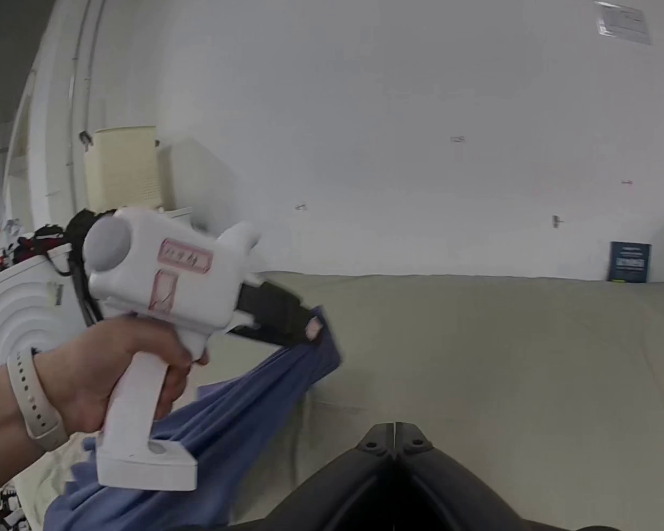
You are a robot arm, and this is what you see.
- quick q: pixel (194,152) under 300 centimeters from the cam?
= Yes
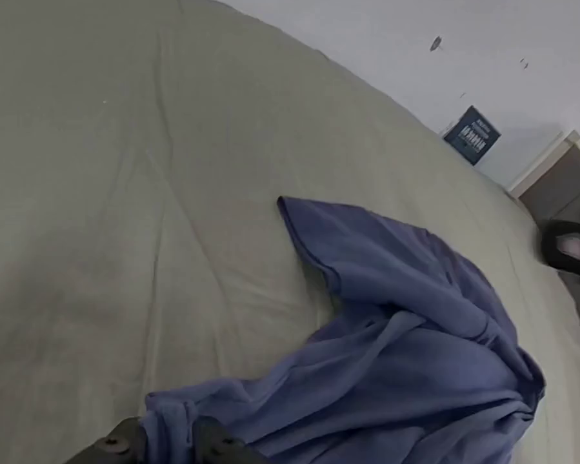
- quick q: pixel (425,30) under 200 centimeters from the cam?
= Yes
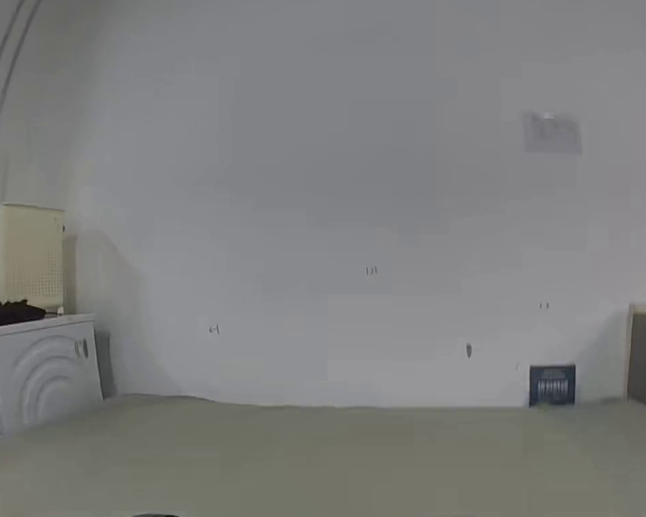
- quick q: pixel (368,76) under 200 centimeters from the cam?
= Yes
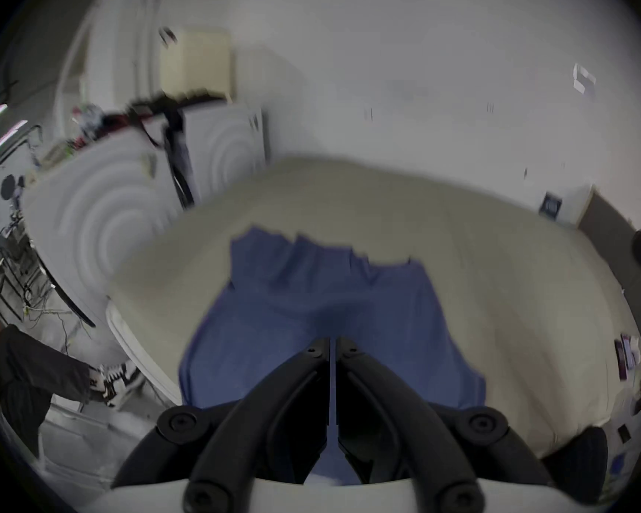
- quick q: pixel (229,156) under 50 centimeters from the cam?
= No
